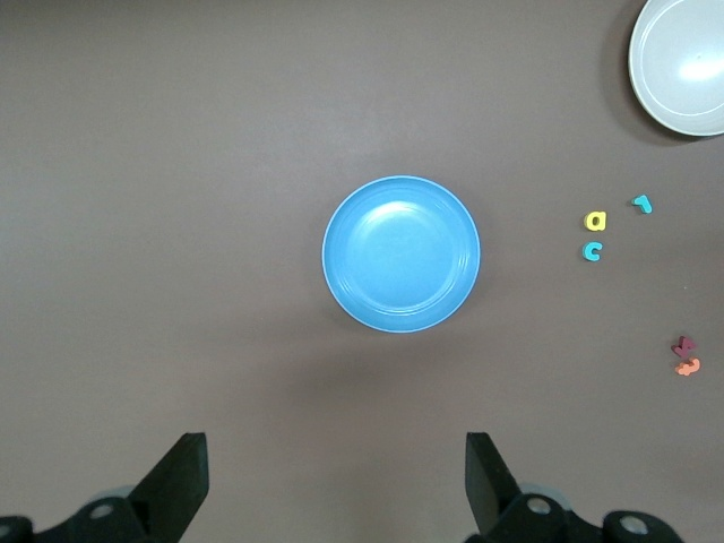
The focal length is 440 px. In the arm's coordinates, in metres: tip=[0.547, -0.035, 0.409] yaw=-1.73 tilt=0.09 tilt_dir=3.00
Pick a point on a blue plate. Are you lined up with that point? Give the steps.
Blue plate: at (401, 248)
Spot straight below the gripper: (356, 268)
Error right in the picture ~ 0.057 m
Error up in the picture ~ 0.024 m
Picture right, in the arm's axes = (cos(yaw), sin(yaw)) = (cos(-1.73), sin(-1.73)) = (-0.159, -0.987)
Picture up, in the arm's axes = (-sin(yaw), cos(yaw)) = (0.987, -0.159)
Move = error right * picture right + error up * picture up = 0.057 * (-0.159, -0.987) + 0.024 * (0.987, -0.159) = (0.015, -0.060) m
New position = tip + move = (0.547, -0.035) + (0.015, -0.060) = (0.562, -0.095) m
Distance to move = sqrt(0.015**2 + (-0.060)**2) = 0.062 m
Lined up (within 0.02 m)? 0.062 >= 0.02, so no
